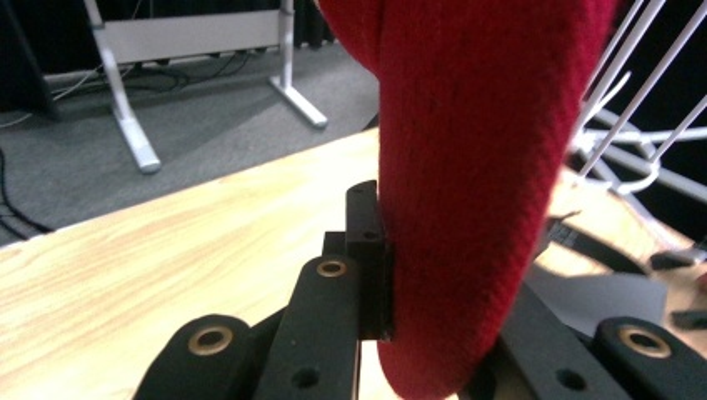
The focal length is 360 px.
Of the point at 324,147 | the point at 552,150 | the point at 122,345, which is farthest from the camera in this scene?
the point at 324,147

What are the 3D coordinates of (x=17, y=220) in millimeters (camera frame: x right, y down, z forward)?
(-1019, 62, 1089)

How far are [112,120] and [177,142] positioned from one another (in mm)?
320

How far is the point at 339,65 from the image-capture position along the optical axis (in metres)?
2.242

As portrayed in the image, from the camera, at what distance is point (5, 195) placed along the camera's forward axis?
45.19 inches

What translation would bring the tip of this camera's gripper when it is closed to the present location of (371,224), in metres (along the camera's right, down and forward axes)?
(-0.005, -0.002, -0.025)

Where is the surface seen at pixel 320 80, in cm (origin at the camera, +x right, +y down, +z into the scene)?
(-18.6, -67.9, 205.3)

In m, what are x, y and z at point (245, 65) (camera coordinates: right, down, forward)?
(-0.616, -0.770, 2.061)

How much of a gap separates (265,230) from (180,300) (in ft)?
0.368

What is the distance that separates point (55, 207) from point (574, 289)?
141.5 centimetres

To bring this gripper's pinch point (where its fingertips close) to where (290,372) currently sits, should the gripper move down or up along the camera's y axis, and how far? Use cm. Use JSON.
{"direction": "down", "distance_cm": 1.6}

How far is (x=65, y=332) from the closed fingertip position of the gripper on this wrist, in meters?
0.319

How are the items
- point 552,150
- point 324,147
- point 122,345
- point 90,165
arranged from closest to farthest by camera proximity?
point 552,150
point 122,345
point 324,147
point 90,165

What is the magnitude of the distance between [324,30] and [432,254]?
2.603 m

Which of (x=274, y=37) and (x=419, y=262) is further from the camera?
(x=274, y=37)

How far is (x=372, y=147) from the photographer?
553mm

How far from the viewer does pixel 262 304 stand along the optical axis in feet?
1.107

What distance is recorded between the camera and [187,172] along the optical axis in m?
1.347

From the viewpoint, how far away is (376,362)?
12.24 inches

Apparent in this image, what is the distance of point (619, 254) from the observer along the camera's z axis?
0.420m

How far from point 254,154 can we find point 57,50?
0.951 metres

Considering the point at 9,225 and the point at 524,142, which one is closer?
the point at 524,142

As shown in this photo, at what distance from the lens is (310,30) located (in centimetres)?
235.0

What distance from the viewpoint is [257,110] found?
1.722 metres

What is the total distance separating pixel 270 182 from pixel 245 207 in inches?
2.12

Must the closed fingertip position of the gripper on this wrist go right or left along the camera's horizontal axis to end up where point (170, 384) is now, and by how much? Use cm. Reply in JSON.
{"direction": "left", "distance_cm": 3.5}

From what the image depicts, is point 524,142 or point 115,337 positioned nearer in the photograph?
point 524,142
